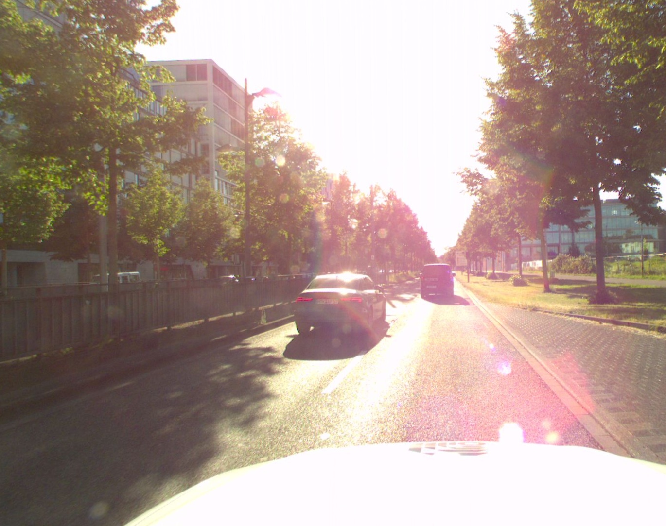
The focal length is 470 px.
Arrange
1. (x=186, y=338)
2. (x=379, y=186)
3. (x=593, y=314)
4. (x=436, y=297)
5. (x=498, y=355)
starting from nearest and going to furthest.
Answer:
(x=498, y=355) → (x=186, y=338) → (x=593, y=314) → (x=436, y=297) → (x=379, y=186)

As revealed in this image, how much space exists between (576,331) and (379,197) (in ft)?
128

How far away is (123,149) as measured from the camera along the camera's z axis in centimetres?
867

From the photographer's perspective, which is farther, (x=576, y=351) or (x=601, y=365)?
(x=576, y=351)

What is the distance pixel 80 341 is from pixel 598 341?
8493 mm

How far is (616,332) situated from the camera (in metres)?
8.78

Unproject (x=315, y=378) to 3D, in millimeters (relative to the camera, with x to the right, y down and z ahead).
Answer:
(-177, 1631, 6975)

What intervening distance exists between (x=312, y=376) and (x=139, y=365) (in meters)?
2.71

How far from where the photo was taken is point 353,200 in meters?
29.0

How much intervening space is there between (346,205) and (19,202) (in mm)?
13966

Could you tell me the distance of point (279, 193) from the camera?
17496mm

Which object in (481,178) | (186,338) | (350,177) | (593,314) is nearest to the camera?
(186,338)

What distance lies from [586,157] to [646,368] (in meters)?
12.7

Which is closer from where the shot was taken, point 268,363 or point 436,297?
point 268,363

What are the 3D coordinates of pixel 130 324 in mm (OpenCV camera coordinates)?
(-3214, 1013, 8851)

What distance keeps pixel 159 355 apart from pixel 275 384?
281cm

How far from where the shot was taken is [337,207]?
90.3 ft

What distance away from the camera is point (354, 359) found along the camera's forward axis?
816 centimetres

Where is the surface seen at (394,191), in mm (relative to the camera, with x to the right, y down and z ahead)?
(7889, -8659, 57368)

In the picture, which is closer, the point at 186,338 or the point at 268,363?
the point at 268,363

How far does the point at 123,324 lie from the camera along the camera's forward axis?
8.62 meters

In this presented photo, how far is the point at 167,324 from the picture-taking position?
32.5 feet

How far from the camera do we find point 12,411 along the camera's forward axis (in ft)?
19.0
